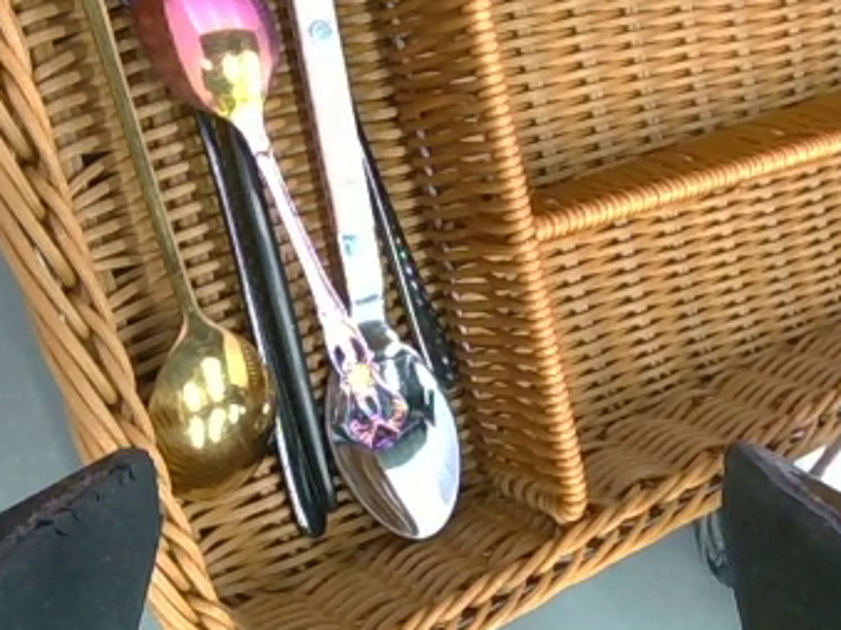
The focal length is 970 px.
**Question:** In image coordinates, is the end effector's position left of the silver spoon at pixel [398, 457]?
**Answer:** Nope.

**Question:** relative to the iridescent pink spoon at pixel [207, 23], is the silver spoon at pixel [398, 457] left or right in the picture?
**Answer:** Right.

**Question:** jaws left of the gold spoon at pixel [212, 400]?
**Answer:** Nope.

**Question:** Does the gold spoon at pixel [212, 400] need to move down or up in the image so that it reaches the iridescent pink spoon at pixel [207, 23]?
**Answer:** Up.

